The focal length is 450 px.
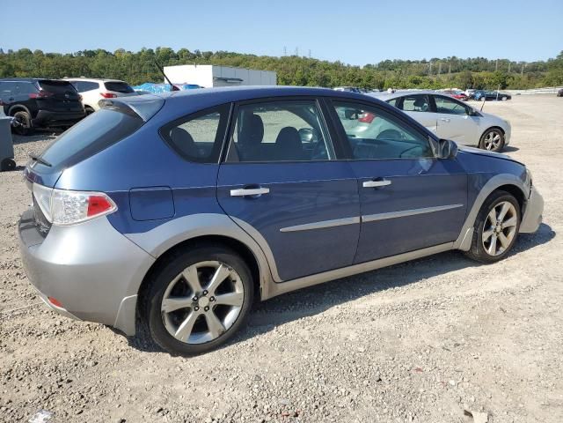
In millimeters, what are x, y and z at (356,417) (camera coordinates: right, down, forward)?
(404, 1103, 2414)

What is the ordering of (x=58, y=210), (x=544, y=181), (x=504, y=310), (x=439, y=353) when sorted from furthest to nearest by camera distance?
(x=544, y=181), (x=504, y=310), (x=439, y=353), (x=58, y=210)

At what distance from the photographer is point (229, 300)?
298cm

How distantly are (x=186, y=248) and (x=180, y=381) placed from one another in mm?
793

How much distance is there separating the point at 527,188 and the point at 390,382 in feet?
9.47

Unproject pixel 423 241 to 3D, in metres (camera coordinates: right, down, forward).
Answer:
(1.22, 0.25, 3.86)

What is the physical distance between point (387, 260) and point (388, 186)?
63cm

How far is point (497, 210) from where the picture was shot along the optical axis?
14.3 feet

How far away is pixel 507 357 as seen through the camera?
295 centimetres

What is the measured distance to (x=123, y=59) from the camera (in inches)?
3113

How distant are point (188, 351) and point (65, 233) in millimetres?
1062

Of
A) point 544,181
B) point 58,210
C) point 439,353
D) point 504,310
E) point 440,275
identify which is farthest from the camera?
point 544,181

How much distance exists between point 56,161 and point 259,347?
176cm

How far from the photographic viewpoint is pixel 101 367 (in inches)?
112

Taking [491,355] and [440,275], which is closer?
[491,355]

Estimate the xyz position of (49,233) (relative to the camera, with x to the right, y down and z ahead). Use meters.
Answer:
(-1.34, 0.12, 2.60)

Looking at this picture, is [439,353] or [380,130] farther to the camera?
[380,130]

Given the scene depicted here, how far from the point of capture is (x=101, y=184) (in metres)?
2.51

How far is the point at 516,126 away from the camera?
20000 millimetres

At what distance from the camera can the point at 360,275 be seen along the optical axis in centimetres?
420

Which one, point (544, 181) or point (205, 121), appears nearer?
point (205, 121)

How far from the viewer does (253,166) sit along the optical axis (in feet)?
9.76

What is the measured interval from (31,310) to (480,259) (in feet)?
13.1
